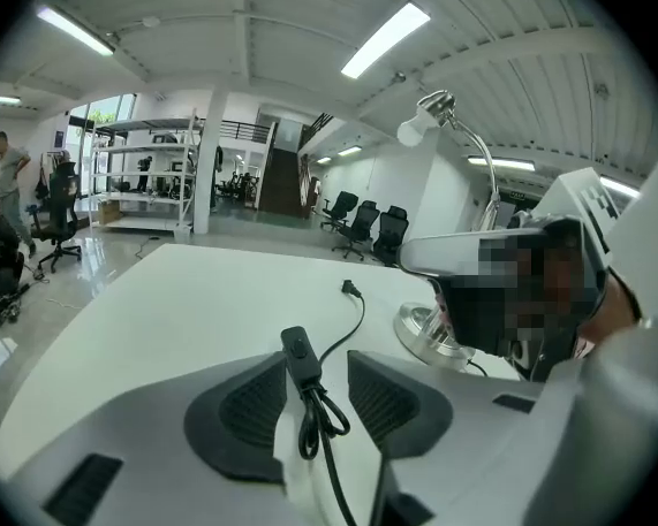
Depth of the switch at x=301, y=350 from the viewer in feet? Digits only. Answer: 0.5
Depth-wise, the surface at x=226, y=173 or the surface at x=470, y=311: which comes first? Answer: surface at x=470, y=311
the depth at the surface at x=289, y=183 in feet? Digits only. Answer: 17.6
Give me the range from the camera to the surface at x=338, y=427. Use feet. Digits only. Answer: 0.4
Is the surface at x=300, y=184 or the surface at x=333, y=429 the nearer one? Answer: surface at x=333, y=429
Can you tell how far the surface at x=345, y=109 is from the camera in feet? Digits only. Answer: 8.6
